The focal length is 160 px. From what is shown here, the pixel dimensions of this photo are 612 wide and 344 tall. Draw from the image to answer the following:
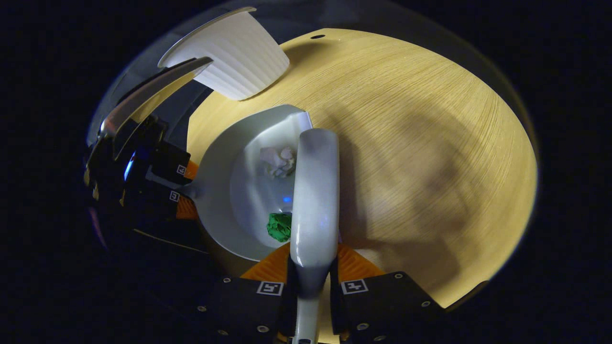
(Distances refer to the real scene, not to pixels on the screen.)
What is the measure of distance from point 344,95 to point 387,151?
102 millimetres

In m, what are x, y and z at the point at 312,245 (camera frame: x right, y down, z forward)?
(0.004, 0.054, 0.095)

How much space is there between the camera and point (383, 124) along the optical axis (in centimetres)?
14.6

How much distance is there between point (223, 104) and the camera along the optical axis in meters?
0.296

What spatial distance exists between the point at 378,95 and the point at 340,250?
198 millimetres

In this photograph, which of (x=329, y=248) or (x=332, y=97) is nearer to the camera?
(x=329, y=248)

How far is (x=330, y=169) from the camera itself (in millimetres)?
110

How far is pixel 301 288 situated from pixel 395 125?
19.6 cm

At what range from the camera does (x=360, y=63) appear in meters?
0.169

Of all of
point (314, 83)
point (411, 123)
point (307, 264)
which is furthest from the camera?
point (314, 83)

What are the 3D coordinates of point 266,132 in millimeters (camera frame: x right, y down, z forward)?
(-55, -66, 194)

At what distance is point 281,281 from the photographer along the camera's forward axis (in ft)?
0.219

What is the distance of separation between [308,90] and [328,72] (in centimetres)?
5.1

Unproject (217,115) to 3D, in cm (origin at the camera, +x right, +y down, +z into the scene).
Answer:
(-21.3, -16.3, 29.5)

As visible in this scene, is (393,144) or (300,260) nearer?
(300,260)

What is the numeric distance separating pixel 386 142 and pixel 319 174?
9.1cm

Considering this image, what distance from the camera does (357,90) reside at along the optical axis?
165 mm

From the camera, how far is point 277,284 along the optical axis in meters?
0.060

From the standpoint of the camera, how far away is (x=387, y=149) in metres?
0.141

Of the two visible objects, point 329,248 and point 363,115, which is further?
point 363,115

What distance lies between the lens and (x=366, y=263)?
0.276ft

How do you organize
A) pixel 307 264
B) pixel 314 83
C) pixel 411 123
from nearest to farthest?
pixel 307 264 → pixel 411 123 → pixel 314 83

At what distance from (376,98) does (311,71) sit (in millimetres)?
131
